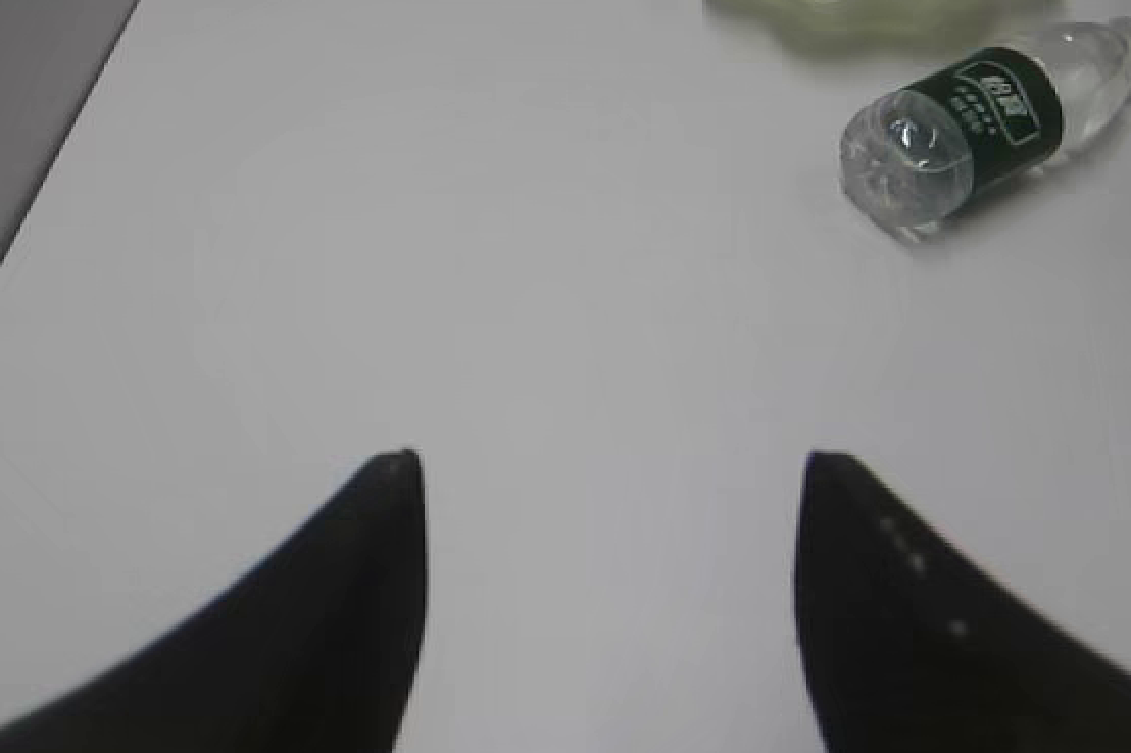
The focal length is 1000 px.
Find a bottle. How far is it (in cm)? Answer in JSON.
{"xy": [1027, 98], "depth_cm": 42.5}
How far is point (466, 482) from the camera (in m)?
0.379
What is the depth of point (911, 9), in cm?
51.8
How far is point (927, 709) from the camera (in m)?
0.078
